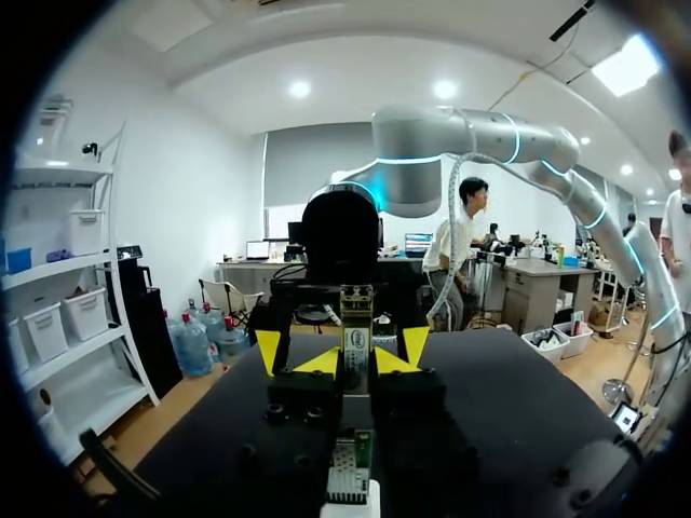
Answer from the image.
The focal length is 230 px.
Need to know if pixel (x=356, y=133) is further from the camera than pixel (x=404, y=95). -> yes
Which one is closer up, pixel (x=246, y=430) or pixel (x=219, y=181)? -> pixel (x=246, y=430)
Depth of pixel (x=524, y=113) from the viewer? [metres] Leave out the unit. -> 1.71
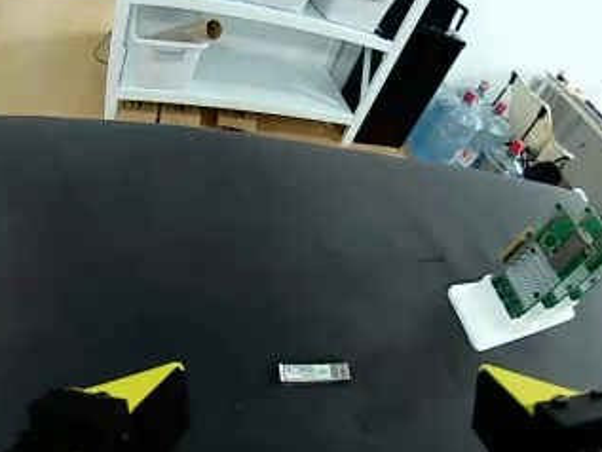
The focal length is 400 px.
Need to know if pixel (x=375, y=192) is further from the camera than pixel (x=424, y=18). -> no
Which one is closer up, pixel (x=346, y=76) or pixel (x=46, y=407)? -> pixel (x=46, y=407)
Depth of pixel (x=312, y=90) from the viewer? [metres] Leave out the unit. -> 1.85
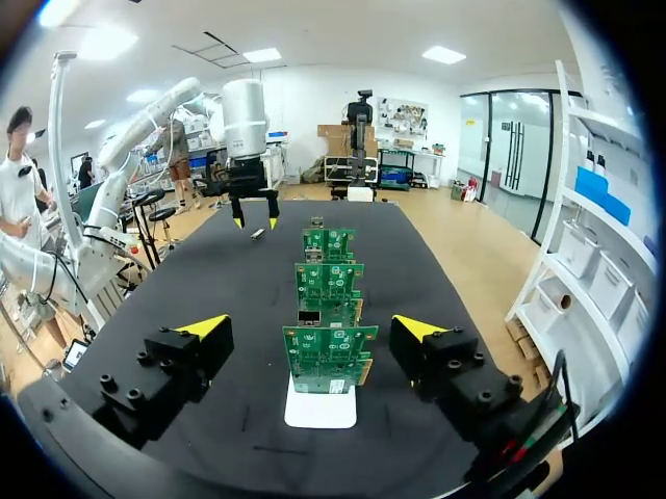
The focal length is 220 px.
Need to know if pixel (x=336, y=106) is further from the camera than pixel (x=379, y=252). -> yes
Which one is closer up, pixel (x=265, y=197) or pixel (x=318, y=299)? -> pixel (x=318, y=299)
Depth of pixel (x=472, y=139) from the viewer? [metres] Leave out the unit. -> 3.30
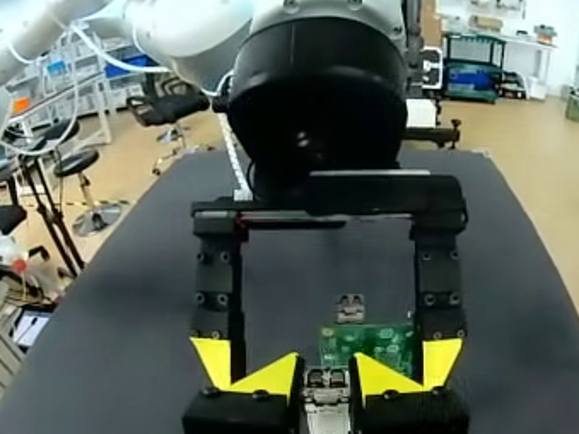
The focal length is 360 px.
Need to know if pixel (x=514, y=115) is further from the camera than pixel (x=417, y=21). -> yes
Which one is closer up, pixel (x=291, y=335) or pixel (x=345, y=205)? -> pixel (x=345, y=205)
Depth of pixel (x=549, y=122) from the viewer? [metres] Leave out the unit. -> 2.75
